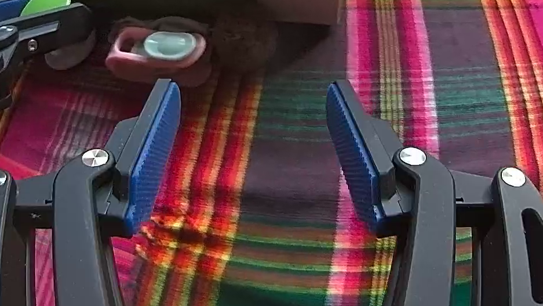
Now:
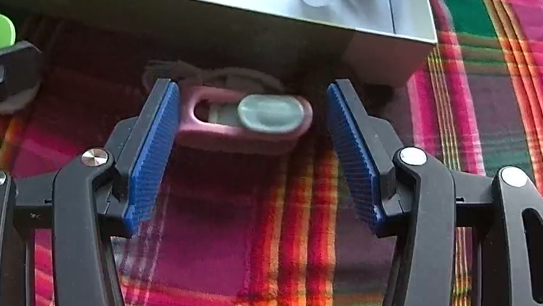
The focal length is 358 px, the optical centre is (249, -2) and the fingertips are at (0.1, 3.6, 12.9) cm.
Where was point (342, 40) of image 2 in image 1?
out of view
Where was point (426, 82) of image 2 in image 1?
[369, 19]
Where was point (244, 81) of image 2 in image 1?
[172, 26]
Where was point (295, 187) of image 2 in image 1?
[216, 116]
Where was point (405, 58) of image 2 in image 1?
out of view
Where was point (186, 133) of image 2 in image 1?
[112, 61]
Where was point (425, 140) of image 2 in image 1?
[360, 75]
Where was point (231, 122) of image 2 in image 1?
[142, 52]
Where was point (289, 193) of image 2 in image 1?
[210, 121]
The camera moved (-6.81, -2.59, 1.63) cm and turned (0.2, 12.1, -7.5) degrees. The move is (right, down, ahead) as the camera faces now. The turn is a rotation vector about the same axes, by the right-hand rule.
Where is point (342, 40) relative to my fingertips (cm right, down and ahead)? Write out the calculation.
In image 1: out of view, so can't triangulate
Depth ≈ 13.5 cm
Right of the camera = (x − centre x) × depth ÷ focal length = (342 − 249) × 13.5 ÷ 358 = 3.5 cm
Down from the camera = (y − centre y) × depth ÷ focal length = (40 − (-2)) × 13.5 ÷ 358 = 1.6 cm
From the fingertips = (right, down, depth) − fingertips = (3.5, 1.6, 13.5) − (0.1, 3.6, 12.9) = (3.4, -2.0, 0.6) cm
If I closed now, would that point be between the fingertips? no
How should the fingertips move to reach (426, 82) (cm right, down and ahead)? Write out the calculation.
In image 1: (369, 19)
Lens distortion: too large to triangulate
Depth ≈ 16.1 cm
Right of the camera ≈ 8.9 cm
Down from the camera ≈ 4.2 cm
From the fingertips = (right, down, depth) − fingertips = (8.9, 4.2, 16.1) − (0.1, 3.6, 12.9) = (8.8, 0.6, 3.2) cm
If I closed now, would that point be between the fingertips? no
